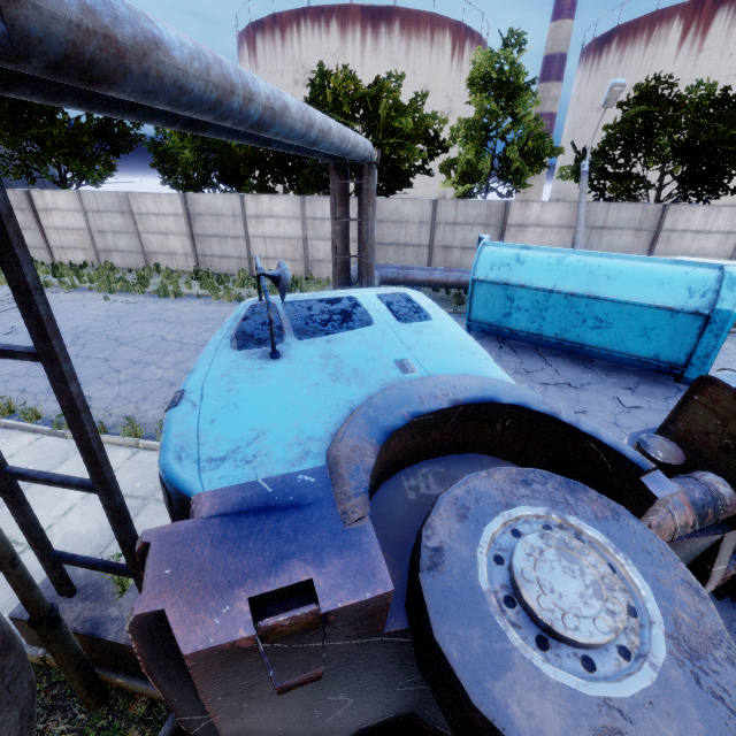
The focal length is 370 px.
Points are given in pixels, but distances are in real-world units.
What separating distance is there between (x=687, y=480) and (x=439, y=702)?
2273 millimetres

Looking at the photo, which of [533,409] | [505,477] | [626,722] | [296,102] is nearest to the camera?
[626,722]

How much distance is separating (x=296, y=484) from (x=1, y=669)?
6.42 feet

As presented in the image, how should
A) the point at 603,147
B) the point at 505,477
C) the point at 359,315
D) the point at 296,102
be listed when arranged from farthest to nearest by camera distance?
1. the point at 603,147
2. the point at 296,102
3. the point at 359,315
4. the point at 505,477

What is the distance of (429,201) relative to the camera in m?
15.3

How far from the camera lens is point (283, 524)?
161 cm

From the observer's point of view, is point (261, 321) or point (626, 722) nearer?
point (626, 722)

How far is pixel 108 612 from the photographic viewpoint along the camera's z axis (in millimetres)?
3490

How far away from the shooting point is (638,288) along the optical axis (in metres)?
8.26

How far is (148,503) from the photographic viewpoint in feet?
17.9

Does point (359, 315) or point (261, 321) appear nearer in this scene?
point (261, 321)

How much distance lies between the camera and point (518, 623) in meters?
1.46

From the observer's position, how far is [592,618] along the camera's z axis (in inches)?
56.7

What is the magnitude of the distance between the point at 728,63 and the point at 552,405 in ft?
299

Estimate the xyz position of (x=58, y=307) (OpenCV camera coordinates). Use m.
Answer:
(-11.44, -2.23, 13.58)

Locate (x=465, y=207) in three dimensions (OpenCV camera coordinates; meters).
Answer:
(4.00, -6.61, 15.16)

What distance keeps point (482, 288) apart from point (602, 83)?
91810 mm

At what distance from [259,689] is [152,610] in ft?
2.36

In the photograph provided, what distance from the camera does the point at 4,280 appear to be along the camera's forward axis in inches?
637

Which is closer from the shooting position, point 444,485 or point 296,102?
point 444,485

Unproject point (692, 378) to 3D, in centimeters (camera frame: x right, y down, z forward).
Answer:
(725, 24, 821)

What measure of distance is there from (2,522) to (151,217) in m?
16.8

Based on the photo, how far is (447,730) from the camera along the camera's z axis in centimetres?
270
